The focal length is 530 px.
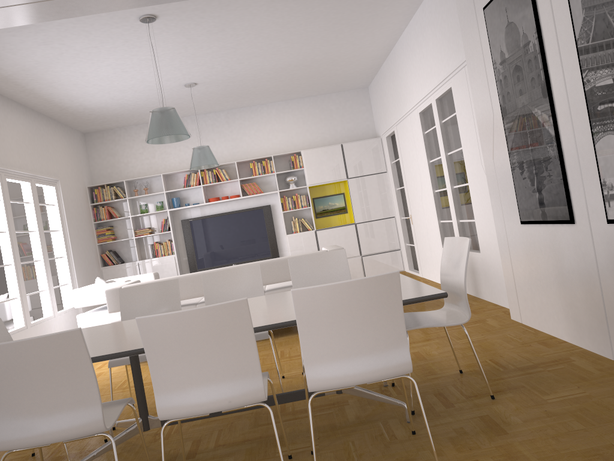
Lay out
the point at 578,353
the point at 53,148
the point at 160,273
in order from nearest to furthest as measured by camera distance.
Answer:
the point at 578,353 < the point at 53,148 < the point at 160,273

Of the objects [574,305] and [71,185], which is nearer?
[574,305]

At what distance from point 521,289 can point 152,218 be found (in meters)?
7.06

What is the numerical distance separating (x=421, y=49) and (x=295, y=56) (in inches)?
71.7

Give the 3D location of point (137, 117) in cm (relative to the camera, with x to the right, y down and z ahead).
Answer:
(-299, -178, 935)

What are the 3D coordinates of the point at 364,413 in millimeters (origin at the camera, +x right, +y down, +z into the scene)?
(349, 1169, 3208)

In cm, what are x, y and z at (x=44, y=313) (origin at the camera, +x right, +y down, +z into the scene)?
(-353, 126, 713)

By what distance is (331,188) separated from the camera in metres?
9.95

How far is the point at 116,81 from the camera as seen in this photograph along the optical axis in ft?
23.6

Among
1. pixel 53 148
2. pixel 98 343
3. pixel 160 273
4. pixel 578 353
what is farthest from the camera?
pixel 160 273

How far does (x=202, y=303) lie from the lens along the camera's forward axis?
5.76m

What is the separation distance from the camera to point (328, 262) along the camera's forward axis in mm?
4306

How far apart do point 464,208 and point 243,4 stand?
10.9 feet

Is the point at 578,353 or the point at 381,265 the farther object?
the point at 381,265

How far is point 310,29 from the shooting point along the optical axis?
21.4 ft

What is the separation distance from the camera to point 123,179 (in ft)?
32.3

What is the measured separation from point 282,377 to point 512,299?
2164 mm

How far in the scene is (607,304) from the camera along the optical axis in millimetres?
3327

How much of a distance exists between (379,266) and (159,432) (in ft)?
21.7

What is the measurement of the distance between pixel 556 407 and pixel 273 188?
7501 millimetres

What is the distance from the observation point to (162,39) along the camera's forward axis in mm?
6014

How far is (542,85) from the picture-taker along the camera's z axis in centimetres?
361

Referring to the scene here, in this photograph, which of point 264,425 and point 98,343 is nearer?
point 98,343
